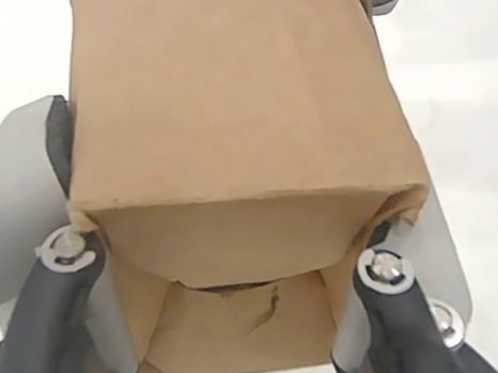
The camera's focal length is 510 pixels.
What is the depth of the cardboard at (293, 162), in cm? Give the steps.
Physical size ≈ 6.7 cm
Endpoints: (70, 189), (418, 147)
Size in pixels = sqrt((418 - 70)^2 + (189 - 147)^2) = 351 px
Depth = focal length * physical size / size in pixels = 510 * 6.7 / 351 = 9.7 cm
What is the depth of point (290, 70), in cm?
11.4
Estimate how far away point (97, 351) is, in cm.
8.8
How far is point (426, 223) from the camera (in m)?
0.100
